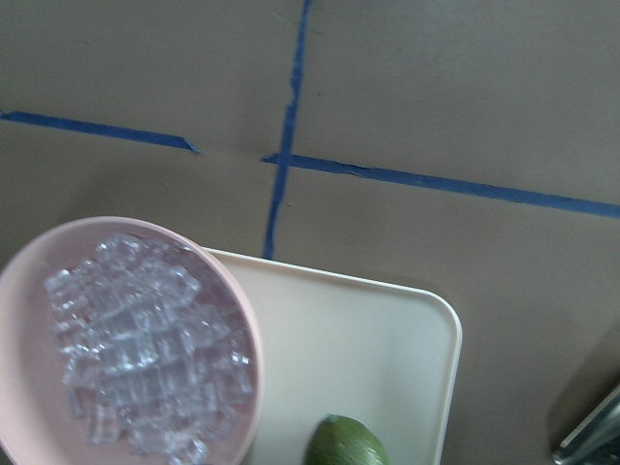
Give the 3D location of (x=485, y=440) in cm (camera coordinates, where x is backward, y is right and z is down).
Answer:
(-36.1, 14.1, 16.9)

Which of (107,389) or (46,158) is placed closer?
(107,389)

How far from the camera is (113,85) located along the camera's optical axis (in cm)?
39.5

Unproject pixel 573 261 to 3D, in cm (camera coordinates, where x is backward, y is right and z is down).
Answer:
(-35.2, 20.6, 2.4)

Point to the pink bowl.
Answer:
[244, 321]

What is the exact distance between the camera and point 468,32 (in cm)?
35.8

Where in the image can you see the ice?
(146, 339)

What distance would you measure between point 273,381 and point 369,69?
272 millimetres

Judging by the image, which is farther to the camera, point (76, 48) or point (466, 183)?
point (76, 48)

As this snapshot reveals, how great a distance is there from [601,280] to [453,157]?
0.149 m

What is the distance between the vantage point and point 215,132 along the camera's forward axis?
15.14 inches

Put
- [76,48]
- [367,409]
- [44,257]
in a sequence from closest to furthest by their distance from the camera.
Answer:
[44,257] < [367,409] < [76,48]

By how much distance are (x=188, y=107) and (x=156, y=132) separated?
0.118 ft

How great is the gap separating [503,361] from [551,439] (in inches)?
2.82

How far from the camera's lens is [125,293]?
1.106 ft

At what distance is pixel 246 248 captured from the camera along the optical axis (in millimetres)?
383

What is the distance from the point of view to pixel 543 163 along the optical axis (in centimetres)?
35.3

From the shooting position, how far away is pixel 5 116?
1.338ft

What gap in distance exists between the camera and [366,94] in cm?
36.9
